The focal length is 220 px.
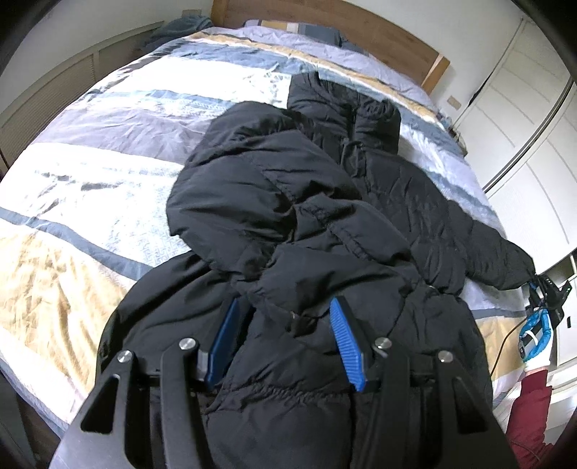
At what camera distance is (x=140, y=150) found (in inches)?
11.65

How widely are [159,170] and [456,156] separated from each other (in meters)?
1.194

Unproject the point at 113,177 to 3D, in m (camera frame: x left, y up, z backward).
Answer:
(0.265, 0.099, -0.257)

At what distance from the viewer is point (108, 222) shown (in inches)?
8.85

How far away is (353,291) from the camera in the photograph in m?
0.174

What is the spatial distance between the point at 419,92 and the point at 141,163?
1656mm

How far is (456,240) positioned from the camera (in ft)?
1.191

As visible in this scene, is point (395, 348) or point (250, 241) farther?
point (250, 241)

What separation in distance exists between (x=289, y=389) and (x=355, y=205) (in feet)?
0.619

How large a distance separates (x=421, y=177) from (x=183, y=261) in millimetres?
479

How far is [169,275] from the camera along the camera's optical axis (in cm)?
18.8

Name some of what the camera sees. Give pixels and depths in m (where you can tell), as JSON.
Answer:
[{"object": "wooden headboard", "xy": [337, 13]}, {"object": "low slatted panel", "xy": [54, 94]}, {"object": "black puffer jacket", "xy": [307, 201], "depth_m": 0.220}, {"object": "stretched sleeve", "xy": [505, 260]}]

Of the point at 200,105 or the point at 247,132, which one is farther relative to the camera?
the point at 200,105

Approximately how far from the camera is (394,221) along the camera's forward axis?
1.122 feet

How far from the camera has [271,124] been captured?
0.264m

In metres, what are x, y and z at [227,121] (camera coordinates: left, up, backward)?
(0.077, 0.161, -0.261)

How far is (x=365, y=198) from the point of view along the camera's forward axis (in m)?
0.349

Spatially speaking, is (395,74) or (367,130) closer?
(367,130)
